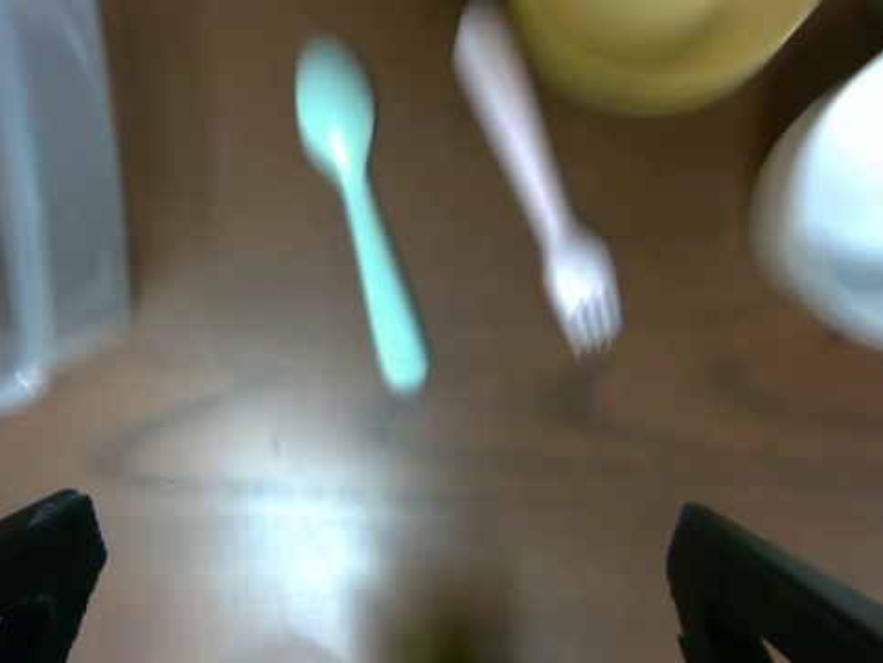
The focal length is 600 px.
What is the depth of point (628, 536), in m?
0.303
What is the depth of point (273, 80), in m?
0.271
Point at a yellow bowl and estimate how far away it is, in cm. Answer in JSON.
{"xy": [631, 80], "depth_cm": 25.3}
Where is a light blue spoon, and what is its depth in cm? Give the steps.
Pixel: (333, 94)
Edges: (320, 40), (395, 391)
Size in the image = √((395 − 320)² + (391 − 40)²) = 359 px
Real size ≈ 16.5 cm
Distance = focal length × real size / size in the image = 600 × 16.5 / 359 = 27.6 cm
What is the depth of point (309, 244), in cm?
28.4
